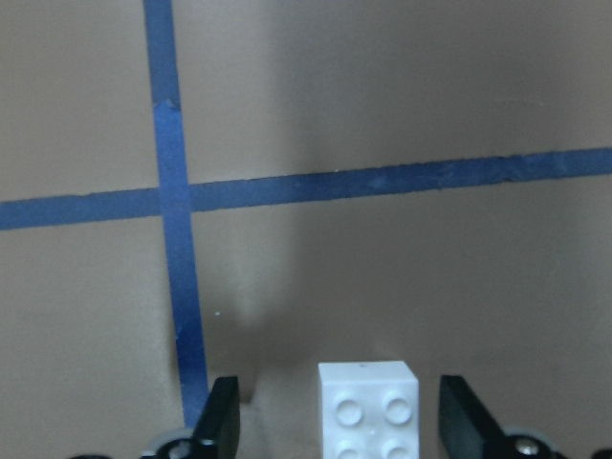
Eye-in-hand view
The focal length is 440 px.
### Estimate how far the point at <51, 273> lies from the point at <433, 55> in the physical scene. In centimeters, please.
15.9 cm

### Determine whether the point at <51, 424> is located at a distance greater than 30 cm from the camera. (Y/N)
N

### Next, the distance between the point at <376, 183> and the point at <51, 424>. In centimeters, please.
15.0 cm

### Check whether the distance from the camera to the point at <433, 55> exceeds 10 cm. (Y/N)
Y

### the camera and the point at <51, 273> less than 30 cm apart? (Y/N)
Y

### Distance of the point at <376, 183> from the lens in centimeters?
16.1 cm

